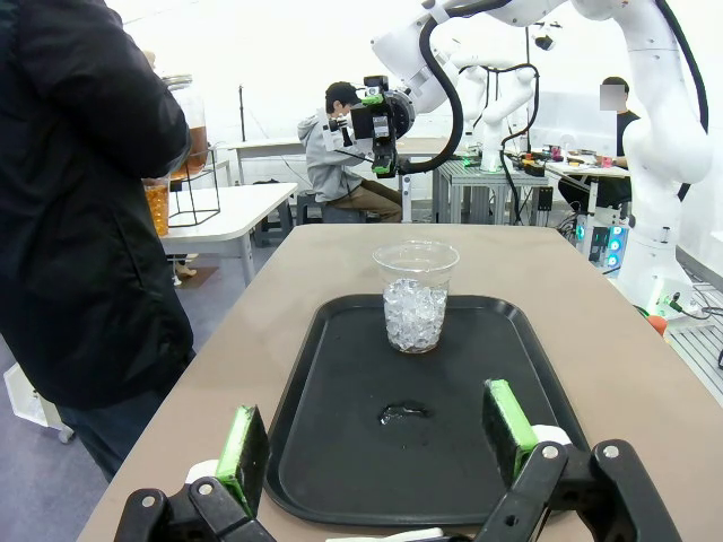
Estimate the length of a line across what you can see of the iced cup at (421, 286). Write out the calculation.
True span ≈ 12.4 cm
Edge pixels: (413, 240), (433, 348)
Span in the image = √((433 - 413)² + (348 - 240)²) = 110 px
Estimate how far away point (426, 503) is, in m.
0.269
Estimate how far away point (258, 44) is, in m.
3.371
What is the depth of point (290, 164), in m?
3.455
